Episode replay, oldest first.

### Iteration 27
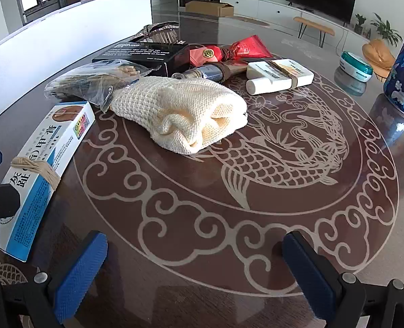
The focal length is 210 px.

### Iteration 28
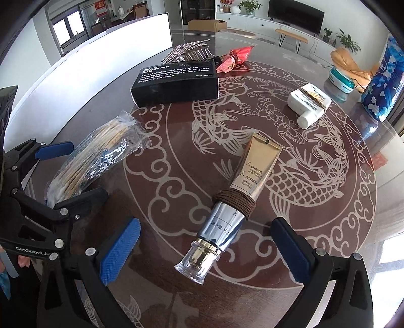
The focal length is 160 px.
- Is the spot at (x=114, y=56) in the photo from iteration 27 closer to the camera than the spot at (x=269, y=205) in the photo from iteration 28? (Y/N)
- N
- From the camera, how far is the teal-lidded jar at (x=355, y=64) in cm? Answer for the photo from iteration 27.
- roughly 26.9 centimetres
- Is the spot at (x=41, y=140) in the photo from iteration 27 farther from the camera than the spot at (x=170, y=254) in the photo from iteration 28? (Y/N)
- Y
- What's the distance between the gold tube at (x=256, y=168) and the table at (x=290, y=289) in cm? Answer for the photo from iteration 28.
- roughly 11.0 centimetres
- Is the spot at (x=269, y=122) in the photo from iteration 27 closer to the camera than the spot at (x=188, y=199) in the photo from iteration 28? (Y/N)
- N
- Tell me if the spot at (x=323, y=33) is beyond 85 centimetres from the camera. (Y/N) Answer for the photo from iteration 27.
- Y
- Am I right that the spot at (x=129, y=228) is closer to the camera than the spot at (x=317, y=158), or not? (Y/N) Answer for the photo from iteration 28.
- Y
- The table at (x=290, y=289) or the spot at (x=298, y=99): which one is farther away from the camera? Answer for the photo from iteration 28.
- the spot at (x=298, y=99)
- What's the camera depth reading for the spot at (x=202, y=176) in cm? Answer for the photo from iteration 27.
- roughly 14.1 centimetres
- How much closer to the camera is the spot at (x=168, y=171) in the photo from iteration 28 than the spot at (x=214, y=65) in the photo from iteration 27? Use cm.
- 6.3 centimetres
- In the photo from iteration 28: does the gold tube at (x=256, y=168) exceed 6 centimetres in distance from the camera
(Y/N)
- Y
